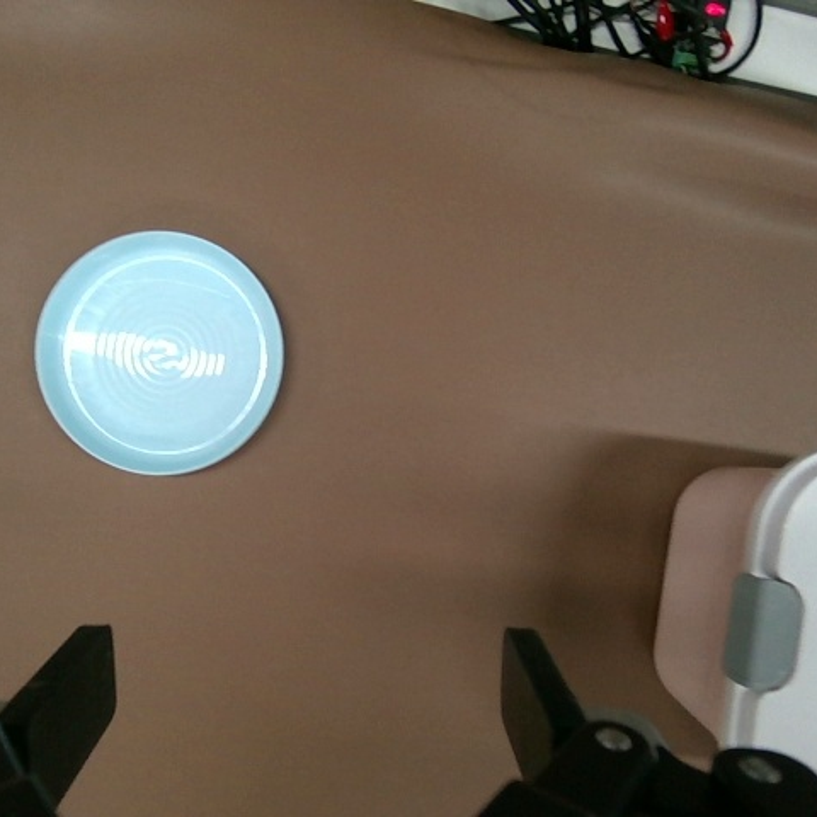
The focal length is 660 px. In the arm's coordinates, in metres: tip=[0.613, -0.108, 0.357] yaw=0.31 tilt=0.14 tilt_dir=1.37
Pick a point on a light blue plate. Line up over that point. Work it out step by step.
Light blue plate: pixel (160, 336)
Spot straight below the gripper: (307, 508)
Gap right in the picture ≈ -0.111 m
Gap up in the picture ≈ 0.138 m
Picture right, in the arm's axes = (cos(yaw), sin(yaw)) = (cos(0.31), sin(0.31)) = (0.952, 0.305)
Picture up, in the arm's axes = (-sin(yaw), cos(yaw)) = (-0.305, 0.952)
Move = gap right * picture right + gap up * picture up = -0.111 * (0.952, 0.305) + 0.138 * (-0.305, 0.952) = (-0.148, 0.098) m
Target = tip + move = (0.613, -0.108) + (-0.148, 0.098) = (0.465, -0.010) m
Length of the move = sqrt((-0.148)^2 + 0.098^2) = 0.178 m
Lined up to begin with (within 0.02 m)? 0.178 >= 0.02, so no
